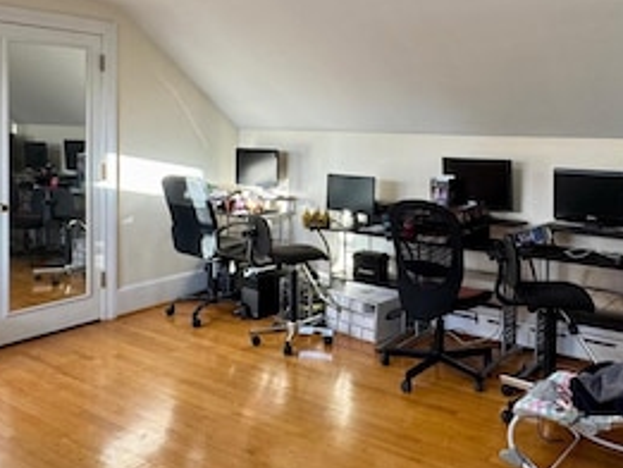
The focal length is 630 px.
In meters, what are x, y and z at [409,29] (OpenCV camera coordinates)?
(0.60, -1.24, 3.59)

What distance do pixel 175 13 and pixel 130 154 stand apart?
1186mm

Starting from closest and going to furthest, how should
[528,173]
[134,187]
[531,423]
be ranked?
[531,423] < [528,173] < [134,187]

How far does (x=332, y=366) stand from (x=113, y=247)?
6.70ft

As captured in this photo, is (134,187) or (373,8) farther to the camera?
(134,187)

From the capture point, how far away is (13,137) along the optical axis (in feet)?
14.7

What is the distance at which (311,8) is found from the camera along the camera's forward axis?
12.4 ft

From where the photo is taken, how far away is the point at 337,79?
14.7ft

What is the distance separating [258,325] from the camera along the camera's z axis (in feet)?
16.2

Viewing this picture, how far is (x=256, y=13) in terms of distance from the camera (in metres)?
4.06

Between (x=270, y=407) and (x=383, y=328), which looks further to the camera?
(x=383, y=328)

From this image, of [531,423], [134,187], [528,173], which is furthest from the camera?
[134,187]

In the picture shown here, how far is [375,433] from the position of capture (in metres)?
3.21

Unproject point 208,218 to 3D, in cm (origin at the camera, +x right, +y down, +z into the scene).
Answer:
(-70, -16, 490)

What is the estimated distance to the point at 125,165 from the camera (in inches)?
202

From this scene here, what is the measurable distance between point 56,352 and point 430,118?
9.63ft

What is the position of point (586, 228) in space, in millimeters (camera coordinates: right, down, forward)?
(1775, -44, 3796)

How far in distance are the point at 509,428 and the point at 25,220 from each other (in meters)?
3.47

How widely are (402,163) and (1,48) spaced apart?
2836 mm

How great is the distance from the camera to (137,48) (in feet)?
16.5

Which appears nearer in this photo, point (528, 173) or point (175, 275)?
point (528, 173)

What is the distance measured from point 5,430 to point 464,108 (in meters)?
3.12

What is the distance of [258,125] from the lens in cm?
578
